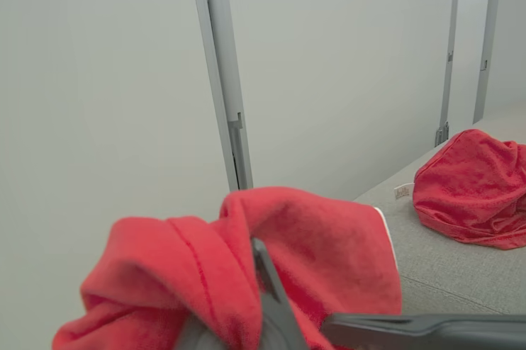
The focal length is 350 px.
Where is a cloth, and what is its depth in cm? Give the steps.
Location: (493, 195)
Edges: (495, 246), (525, 145)
Size in pixels = √((525 - 495)² + (246 - 145)²) = 105 px
Real size ≈ 13.4 cm
Depth = focal length × real size / size in pixels = 350 × 13.4 / 105 = 44.7 cm
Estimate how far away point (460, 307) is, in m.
0.400
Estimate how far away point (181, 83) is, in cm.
63.1
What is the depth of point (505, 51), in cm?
119.5
